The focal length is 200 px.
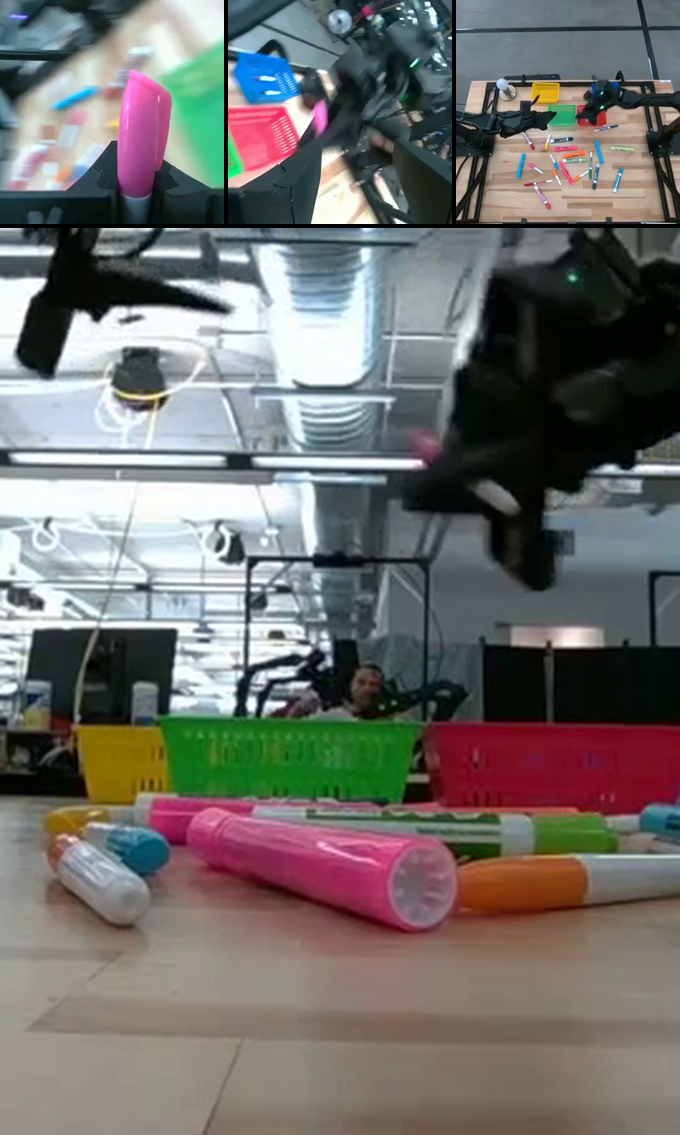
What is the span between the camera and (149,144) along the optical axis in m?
0.06

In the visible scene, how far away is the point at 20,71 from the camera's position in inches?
25.47

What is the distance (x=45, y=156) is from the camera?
43.4 cm

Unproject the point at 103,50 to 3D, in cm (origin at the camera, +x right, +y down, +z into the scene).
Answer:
(-2.1, -14.8, 48.9)

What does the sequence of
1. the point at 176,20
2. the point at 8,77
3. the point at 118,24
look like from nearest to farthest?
the point at 176,20 < the point at 118,24 < the point at 8,77

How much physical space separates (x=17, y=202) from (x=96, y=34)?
0.53 meters

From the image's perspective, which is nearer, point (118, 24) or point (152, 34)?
point (152, 34)

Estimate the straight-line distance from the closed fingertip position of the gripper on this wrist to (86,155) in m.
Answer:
0.27

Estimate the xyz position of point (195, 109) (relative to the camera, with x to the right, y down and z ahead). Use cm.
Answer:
(11.6, -0.4, 28.3)

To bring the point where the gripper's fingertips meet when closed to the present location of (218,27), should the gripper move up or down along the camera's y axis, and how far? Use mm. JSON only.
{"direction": "up", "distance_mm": 154}

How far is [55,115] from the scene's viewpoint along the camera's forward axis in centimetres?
48.8

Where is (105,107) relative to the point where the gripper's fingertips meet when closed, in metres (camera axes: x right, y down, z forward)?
(-0.020, -0.028, 0.285)

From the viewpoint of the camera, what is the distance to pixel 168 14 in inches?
16.05

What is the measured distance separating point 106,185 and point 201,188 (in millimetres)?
28

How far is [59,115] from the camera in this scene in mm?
477

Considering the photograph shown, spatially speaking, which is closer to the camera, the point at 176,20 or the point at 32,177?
the point at 176,20

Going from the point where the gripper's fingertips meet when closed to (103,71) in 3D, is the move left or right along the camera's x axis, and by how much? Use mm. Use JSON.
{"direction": "left", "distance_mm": 28}

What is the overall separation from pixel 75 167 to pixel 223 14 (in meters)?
0.36

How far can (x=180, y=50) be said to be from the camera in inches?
13.69

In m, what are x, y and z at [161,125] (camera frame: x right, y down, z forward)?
(0.016, 0.005, 0.067)

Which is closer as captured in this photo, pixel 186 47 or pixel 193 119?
pixel 193 119

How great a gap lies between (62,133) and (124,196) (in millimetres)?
387

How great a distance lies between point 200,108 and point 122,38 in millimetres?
266

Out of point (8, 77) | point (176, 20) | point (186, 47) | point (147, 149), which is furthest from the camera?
point (8, 77)

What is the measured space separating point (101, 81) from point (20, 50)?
0.27 meters

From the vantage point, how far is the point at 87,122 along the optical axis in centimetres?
40.5

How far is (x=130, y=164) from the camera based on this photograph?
0.211 ft
